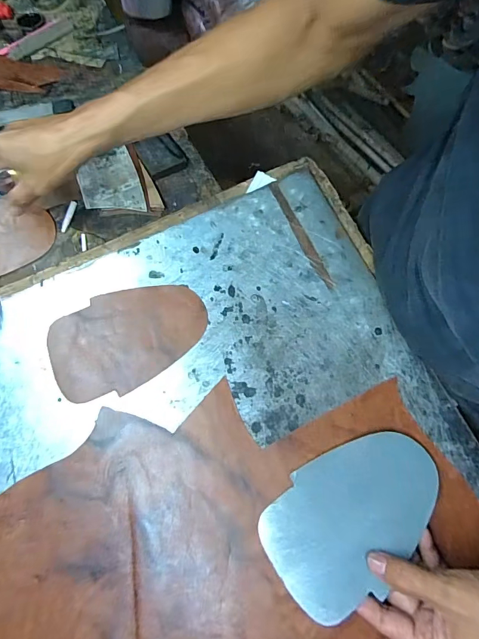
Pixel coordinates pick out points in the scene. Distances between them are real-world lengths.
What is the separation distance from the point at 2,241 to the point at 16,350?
0.458 feet

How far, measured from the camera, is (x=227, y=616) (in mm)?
364

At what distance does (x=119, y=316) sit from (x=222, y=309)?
0.363ft

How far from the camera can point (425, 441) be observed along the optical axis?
1.338ft

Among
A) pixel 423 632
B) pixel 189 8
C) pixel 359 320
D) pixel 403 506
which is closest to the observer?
pixel 423 632

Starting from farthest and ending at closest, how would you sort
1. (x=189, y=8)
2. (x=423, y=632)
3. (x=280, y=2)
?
(x=189, y=8)
(x=423, y=632)
(x=280, y=2)

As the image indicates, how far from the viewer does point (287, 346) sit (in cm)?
42.1

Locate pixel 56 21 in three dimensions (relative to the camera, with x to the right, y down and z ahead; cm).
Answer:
(-30.2, -49.2, 56.1)

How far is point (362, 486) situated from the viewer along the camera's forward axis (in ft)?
1.275

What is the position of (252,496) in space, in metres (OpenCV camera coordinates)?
(0.010, 0.159, 0.385)

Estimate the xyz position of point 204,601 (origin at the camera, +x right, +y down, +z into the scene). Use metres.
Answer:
(-0.031, 0.233, 0.363)

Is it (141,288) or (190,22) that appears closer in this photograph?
(141,288)

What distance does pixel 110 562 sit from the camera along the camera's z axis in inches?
14.32

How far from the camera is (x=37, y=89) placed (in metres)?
0.526

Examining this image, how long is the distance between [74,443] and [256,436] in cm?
17.6

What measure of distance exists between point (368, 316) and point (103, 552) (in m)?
0.335

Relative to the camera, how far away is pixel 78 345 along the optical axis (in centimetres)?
40.1

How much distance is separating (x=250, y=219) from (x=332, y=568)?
337 mm

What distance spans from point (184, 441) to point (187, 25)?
197.3 centimetres

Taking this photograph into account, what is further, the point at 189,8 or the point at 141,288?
the point at 189,8

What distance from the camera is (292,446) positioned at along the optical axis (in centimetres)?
40.2

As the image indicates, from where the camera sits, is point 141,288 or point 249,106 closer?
point 249,106

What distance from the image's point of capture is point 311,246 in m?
0.441
